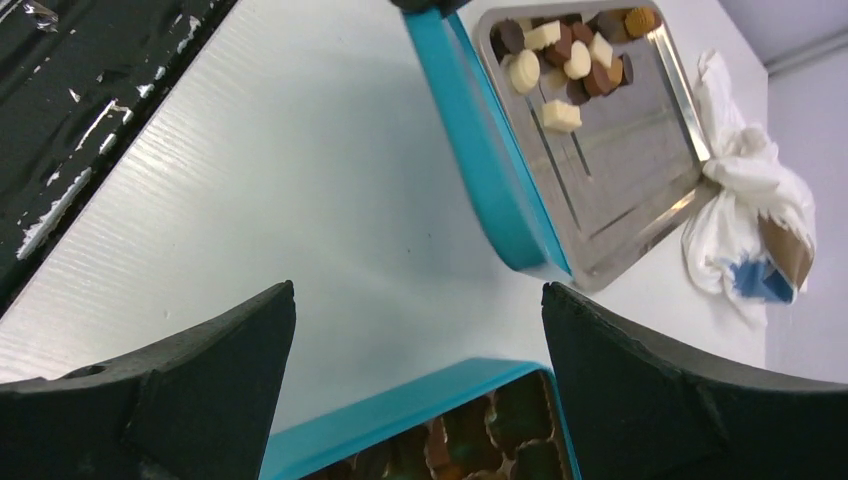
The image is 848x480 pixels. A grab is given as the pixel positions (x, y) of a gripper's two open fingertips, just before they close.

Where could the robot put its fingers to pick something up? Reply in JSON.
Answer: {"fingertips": [[550, 88], [560, 147]]}

